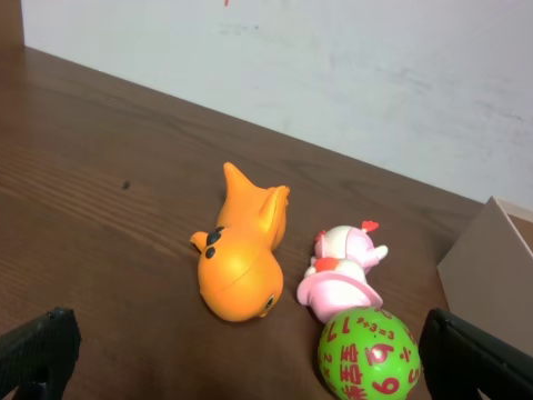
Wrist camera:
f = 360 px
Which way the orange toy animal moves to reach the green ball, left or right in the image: right.
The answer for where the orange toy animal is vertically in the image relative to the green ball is up.
